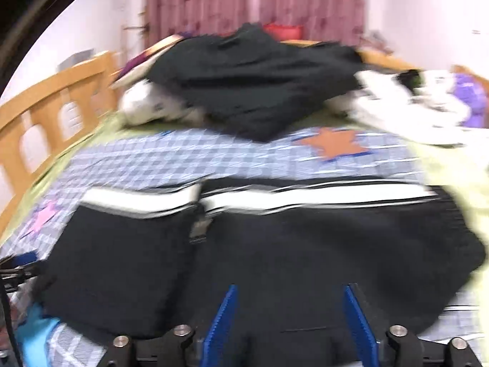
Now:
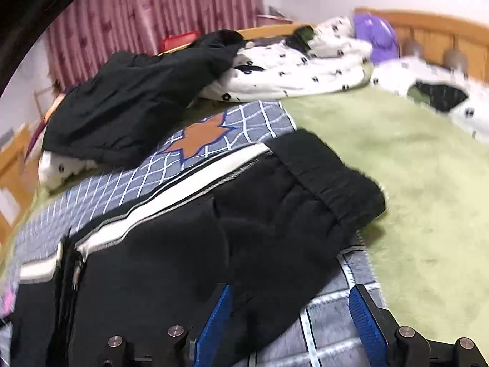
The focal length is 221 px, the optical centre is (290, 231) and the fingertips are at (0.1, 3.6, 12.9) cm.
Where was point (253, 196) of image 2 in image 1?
[424, 227]
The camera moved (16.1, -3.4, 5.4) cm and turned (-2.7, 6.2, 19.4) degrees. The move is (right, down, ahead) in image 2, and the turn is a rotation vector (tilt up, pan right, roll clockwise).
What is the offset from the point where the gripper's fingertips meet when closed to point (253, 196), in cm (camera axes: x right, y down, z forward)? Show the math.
Same point in image 1: (424, 227)
Lens distortion: too large to triangulate
Estimated depth ≈ 18.8 cm
Right of the camera = (x - centre x) × depth / focal length = (253 - 290) × 18.8 / 221 = -3.1 cm
Down from the camera = (y - centre y) × depth / focal length = (196 - 231) × 18.8 / 221 = -3.0 cm
Offset = (right, down, depth) - fingertips = (-3.1, -3.0, 18.8) - (0.1, 3.6, 12.9) = (-3.2, -6.6, 5.9) cm
Between the fingers? no
